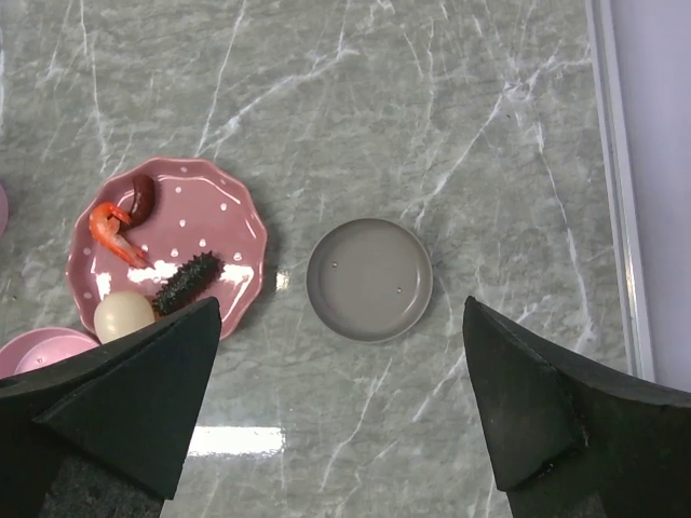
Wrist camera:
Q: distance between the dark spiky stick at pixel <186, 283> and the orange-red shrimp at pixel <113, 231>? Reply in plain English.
The distance of the dark spiky stick at pixel <186, 283> from the orange-red shrimp at pixel <113, 231> is about 3.7 in.
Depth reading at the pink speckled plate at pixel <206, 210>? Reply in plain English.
The range from the camera to the pink speckled plate at pixel <206, 210> is 16.4 in.
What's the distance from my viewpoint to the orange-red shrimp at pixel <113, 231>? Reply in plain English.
The distance between the camera and the orange-red shrimp at pixel <113, 231> comes out to 16.0 in.
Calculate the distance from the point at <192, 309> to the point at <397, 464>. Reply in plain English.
The segment joining the point at <192, 309> and the point at <397, 464> has a length of 12.2 in.
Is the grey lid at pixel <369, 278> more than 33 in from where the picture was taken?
nope
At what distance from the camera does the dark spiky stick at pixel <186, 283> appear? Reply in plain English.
From the lens, the dark spiky stick at pixel <186, 283> is about 15.1 in away.
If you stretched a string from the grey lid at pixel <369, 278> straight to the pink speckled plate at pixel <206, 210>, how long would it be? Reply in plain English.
The 3D distance between the grey lid at pixel <369, 278> and the pink speckled plate at pixel <206, 210> comes to 6.8 in.
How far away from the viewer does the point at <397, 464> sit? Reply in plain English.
The distance between the camera and the point at <397, 464> comes out to 14.7 in.
